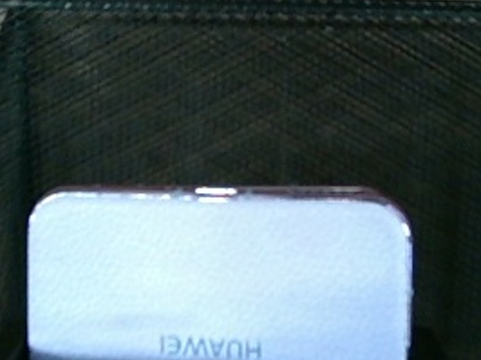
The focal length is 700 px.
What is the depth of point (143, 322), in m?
0.134
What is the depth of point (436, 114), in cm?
28.9
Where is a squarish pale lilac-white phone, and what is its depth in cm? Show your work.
Location: (219, 274)
Endpoints: (29, 357), (407, 357)
Apparent size = 407 - 29 = 378 px
True size ~ 7.3 cm
Depth = focal length * true size / apparent size = 700 * 7.3 / 378 = 13.5 cm
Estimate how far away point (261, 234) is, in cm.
13.2
